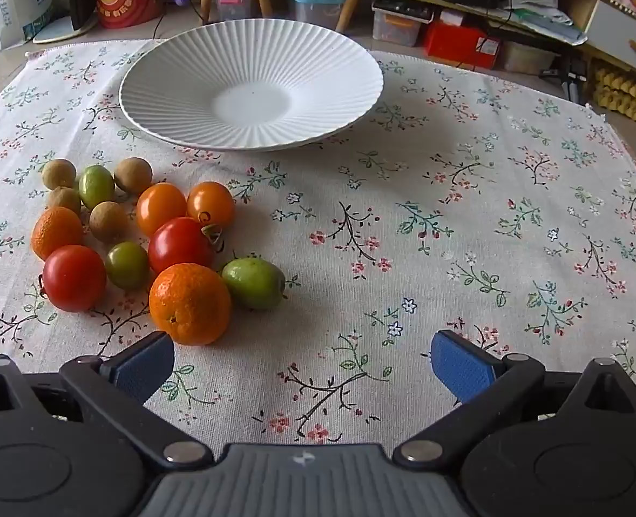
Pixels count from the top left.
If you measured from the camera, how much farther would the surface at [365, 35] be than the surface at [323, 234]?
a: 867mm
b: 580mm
a

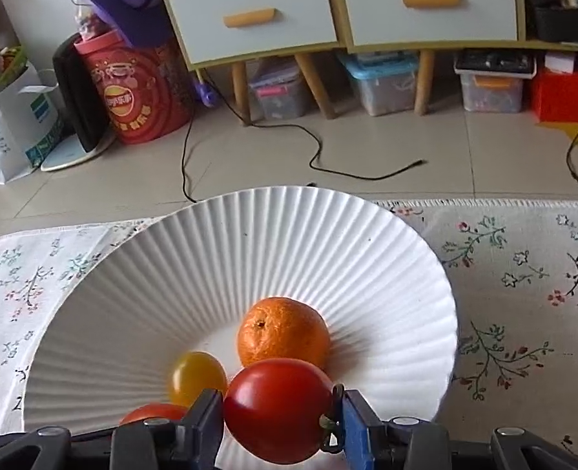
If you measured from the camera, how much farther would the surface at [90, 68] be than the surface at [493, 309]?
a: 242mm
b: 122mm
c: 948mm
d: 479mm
c

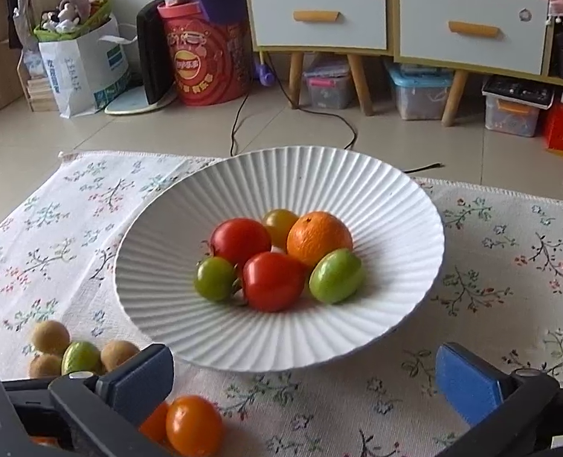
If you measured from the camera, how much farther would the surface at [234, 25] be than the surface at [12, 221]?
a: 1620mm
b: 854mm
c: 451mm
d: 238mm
b

